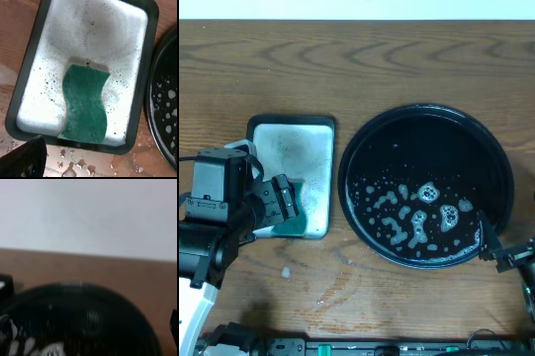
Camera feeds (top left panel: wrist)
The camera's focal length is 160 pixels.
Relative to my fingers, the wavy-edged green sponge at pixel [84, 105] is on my left.
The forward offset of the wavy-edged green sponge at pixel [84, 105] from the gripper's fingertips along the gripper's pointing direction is 13.5 centimeters.
